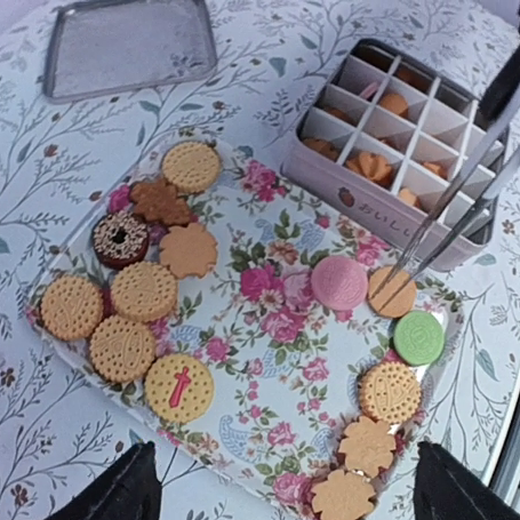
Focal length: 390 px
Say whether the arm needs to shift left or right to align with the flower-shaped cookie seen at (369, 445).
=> right
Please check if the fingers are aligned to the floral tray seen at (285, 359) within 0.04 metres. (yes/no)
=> no
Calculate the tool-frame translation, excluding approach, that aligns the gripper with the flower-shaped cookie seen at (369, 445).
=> right 0.058 metres, down 0.133 metres
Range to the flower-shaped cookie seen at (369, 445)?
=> approx. 0.251 metres
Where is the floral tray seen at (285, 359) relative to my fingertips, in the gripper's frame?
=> left 0.001 metres, down 0.090 metres, forward 0.158 metres
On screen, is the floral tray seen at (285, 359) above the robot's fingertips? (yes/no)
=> yes
